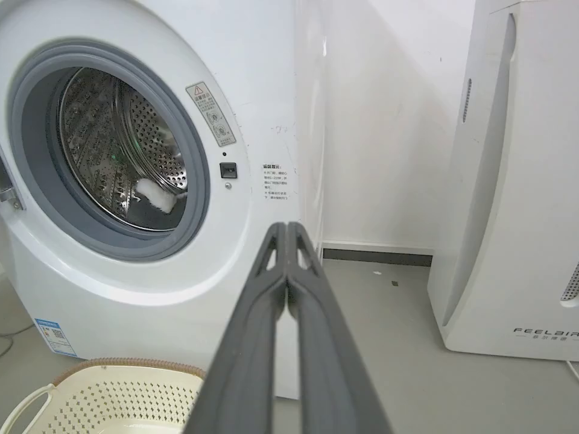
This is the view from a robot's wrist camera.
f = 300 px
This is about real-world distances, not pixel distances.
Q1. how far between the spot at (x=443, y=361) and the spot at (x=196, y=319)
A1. roughly 54.8 centimetres

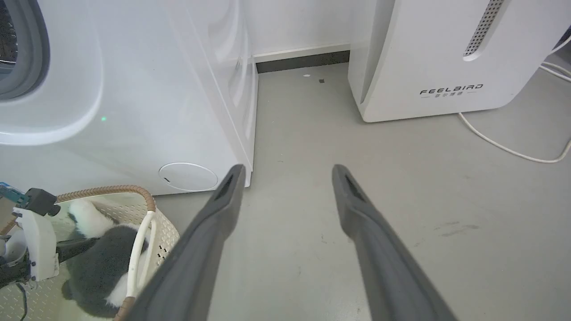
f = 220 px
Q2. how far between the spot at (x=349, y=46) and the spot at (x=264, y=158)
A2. roughly 51.4 centimetres

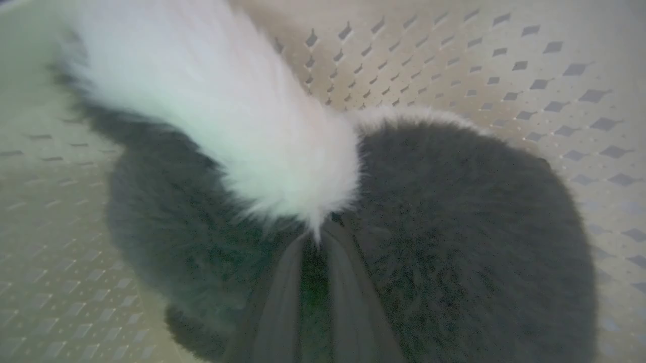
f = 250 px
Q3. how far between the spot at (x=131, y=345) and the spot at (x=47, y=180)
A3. roughly 11.1 centimetres

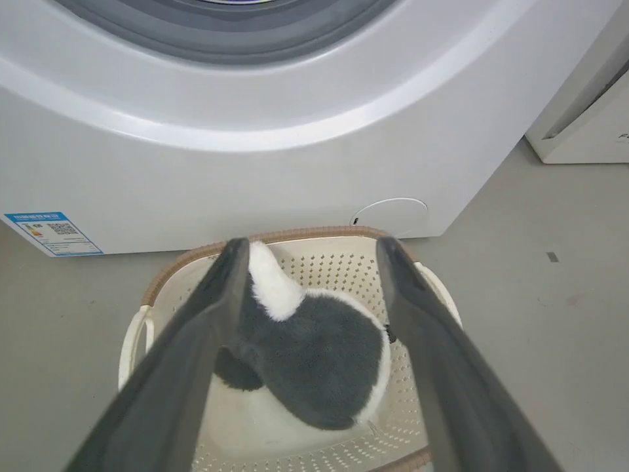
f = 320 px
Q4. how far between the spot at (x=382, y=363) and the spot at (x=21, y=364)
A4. roughly 47.1 centimetres

